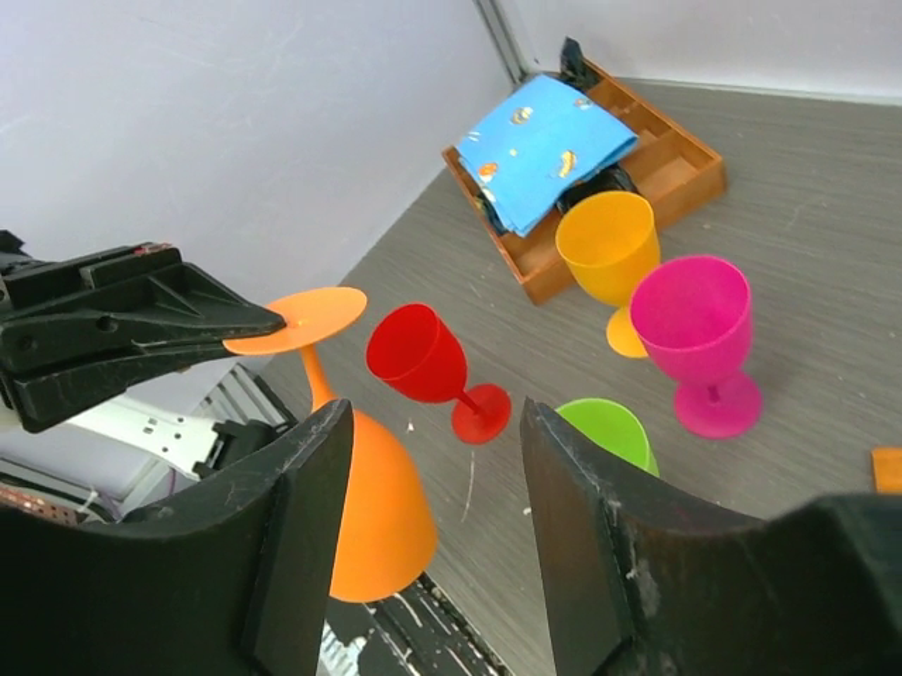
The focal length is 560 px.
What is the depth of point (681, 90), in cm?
75.9
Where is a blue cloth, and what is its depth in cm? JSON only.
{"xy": [546, 140], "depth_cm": 72.3}
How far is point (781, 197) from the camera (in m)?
0.59
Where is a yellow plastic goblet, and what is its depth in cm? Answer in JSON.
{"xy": [606, 238], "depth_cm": 52.0}
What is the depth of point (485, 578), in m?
0.53
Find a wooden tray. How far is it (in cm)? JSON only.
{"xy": [678, 172], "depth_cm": 67.5}
